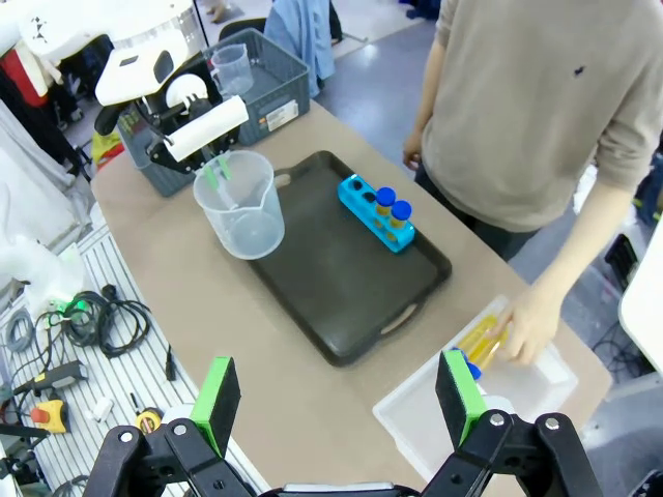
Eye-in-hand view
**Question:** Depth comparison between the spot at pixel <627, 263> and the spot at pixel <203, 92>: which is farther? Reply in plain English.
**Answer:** Of the spot at pixel <627, 263> and the spot at pixel <203, 92>, the camera is farther from the spot at pixel <627, 263>.

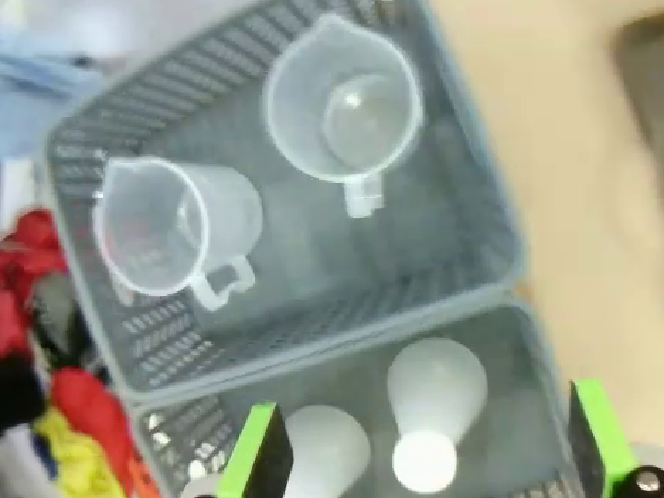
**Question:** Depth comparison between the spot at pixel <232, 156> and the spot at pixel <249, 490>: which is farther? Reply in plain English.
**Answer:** Of the spot at pixel <232, 156> and the spot at pixel <249, 490>, the camera is farther from the spot at pixel <232, 156>.

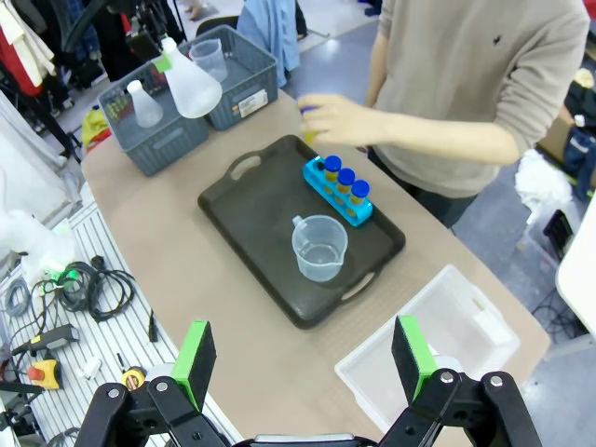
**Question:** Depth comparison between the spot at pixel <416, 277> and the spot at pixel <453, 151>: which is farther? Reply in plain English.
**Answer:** Of the spot at pixel <416, 277> and the spot at pixel <453, 151>, the camera is farther from the spot at pixel <416, 277>.

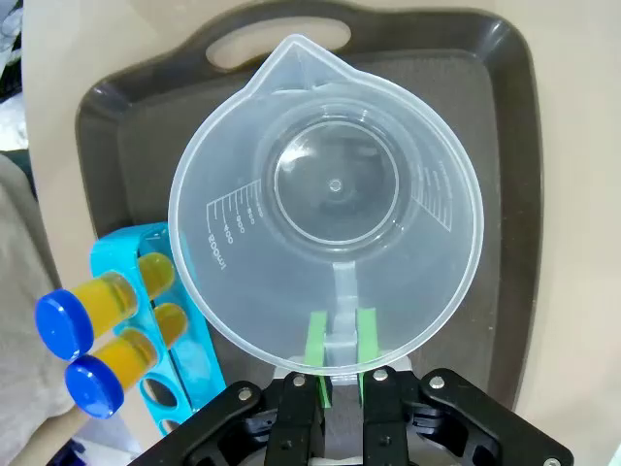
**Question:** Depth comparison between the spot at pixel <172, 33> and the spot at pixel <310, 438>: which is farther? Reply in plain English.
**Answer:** Of the spot at pixel <172, 33> and the spot at pixel <310, 438>, the camera is farther from the spot at pixel <172, 33>.

